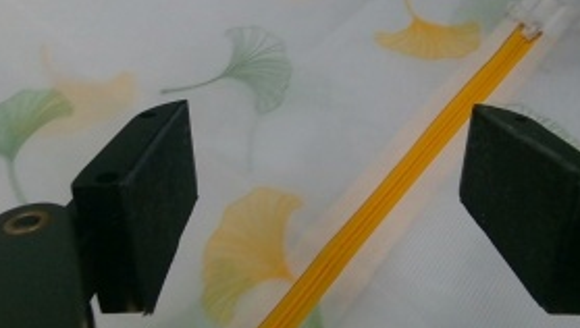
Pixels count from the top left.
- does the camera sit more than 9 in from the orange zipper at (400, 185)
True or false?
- False.
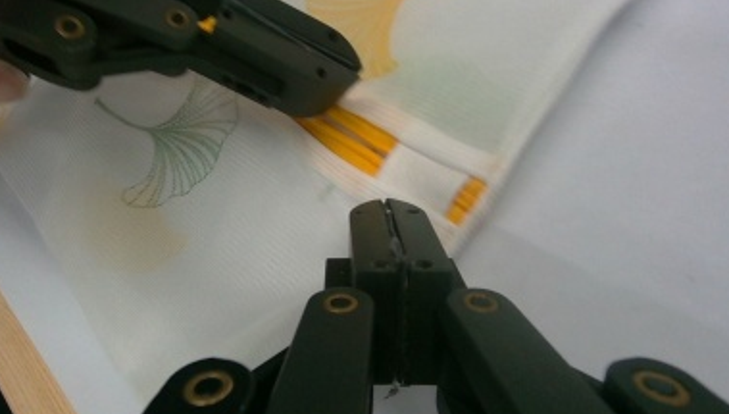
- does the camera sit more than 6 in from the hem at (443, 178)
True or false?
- False.
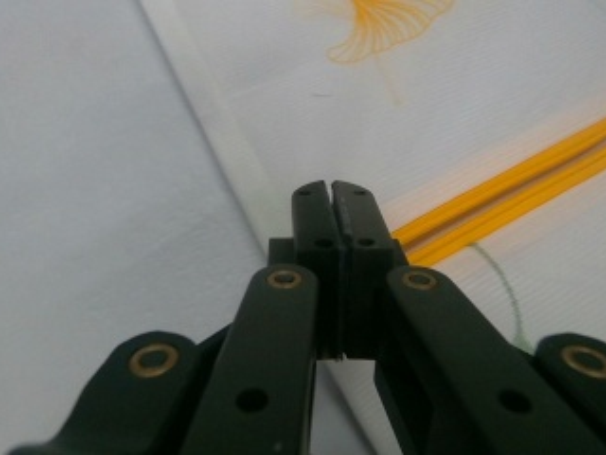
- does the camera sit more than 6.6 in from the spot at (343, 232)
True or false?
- False.
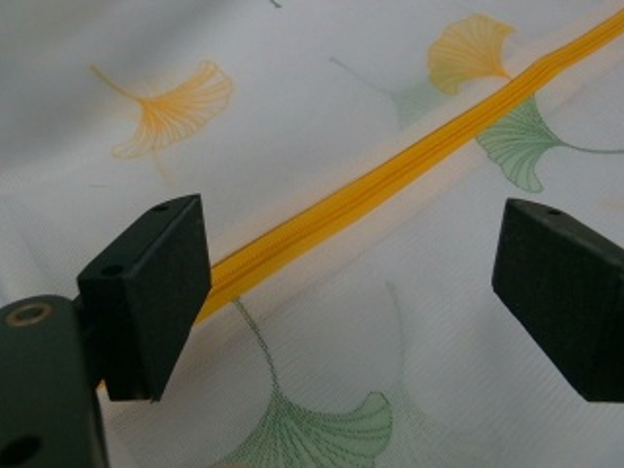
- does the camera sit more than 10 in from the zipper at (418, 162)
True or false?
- False.
